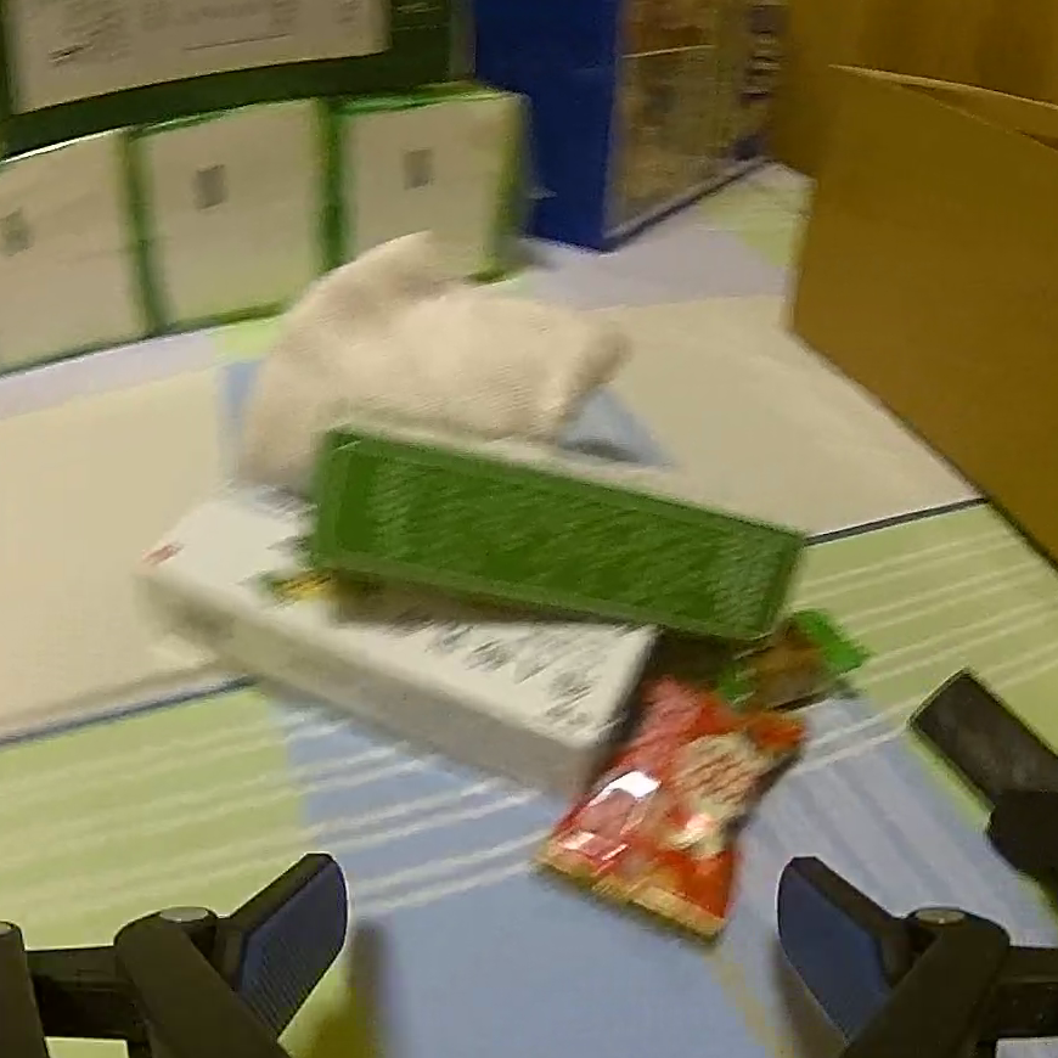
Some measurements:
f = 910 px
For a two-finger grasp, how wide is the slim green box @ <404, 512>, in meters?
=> 0.030 meters
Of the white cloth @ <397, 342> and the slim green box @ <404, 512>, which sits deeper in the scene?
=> the white cloth
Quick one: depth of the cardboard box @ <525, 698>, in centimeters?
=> 19.2 centimeters
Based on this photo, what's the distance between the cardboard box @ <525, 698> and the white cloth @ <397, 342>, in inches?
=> 4.3 inches
